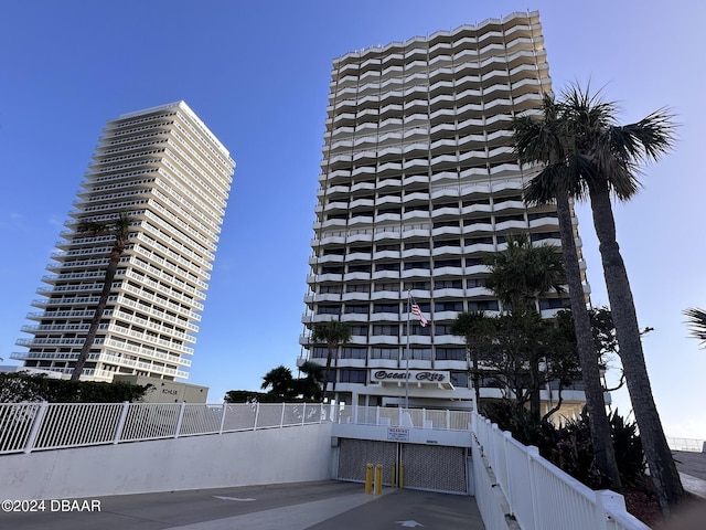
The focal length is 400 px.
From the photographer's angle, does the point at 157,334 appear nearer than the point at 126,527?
No

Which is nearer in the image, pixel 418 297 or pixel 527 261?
pixel 527 261

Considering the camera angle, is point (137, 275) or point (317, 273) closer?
point (317, 273)

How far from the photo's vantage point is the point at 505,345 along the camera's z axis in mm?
23234

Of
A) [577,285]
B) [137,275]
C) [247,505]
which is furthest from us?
[137,275]

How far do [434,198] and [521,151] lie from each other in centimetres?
4273

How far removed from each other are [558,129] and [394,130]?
2174 inches

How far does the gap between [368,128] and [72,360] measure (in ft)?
203

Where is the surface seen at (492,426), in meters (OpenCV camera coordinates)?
(2.92, 3.38, 8.34)

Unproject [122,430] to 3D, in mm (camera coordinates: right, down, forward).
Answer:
(-6214, 4455, 10789)

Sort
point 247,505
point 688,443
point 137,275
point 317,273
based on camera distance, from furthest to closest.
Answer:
point 137,275
point 317,273
point 688,443
point 247,505

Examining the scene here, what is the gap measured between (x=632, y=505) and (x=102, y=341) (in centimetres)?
7095

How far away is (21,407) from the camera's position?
8.90m

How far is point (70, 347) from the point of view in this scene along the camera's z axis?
2621 inches

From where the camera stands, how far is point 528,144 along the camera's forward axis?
14.9 meters

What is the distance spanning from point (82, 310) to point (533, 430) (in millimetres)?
78546

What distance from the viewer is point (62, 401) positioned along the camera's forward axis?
12422 millimetres

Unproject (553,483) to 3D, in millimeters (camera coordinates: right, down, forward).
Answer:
(1722, 1874, 3436)

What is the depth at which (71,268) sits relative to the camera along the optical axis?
74.7 m

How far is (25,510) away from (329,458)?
55.6 feet

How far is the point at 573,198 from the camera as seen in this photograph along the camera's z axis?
1357 cm

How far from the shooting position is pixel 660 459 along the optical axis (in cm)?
905

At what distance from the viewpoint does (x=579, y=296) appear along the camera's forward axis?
1309cm
